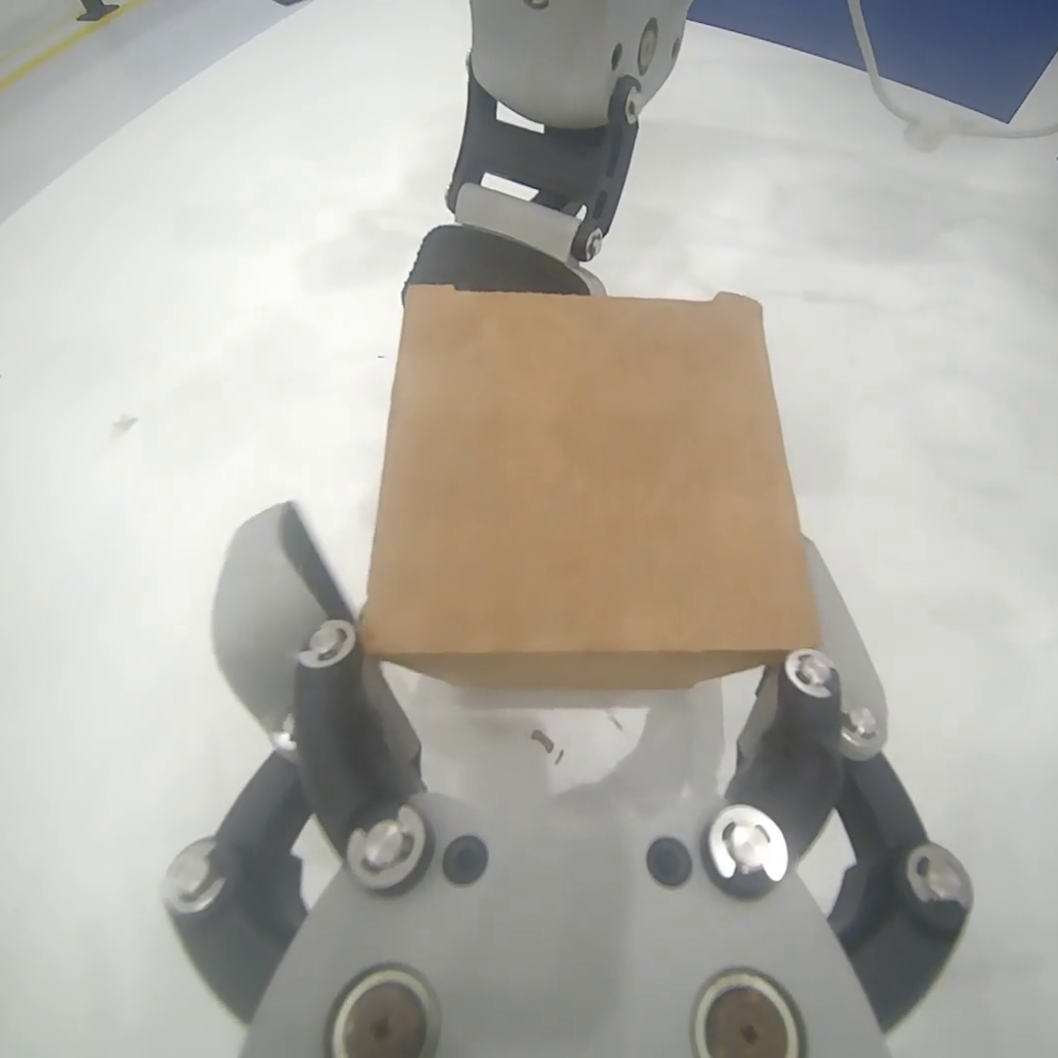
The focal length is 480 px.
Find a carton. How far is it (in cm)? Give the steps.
Position in the image: (586, 482)
Opposite edges: (382, 484), (793, 496)
Apparent size = sqrt((793 - 382)**2 + (496 - 484)**2) = 411 px
Actual size ~ 8.0 cm
Distance from the camera = focal length * actual size / apparent size = 480 * 8.0 / 411 = 9.3 cm
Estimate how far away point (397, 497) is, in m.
0.09
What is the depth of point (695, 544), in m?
0.09
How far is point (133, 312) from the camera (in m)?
0.21
